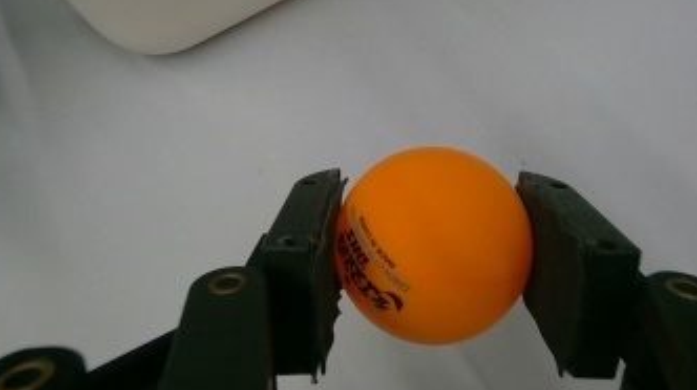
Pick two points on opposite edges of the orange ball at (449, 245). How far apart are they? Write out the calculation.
True size ≈ 3.6 cm
Edge pixels: (336, 245), (532, 245)
Size in the image = 532 - 336 = 196 px
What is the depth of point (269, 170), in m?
0.185
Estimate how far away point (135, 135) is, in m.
0.198
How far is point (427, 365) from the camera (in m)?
0.149
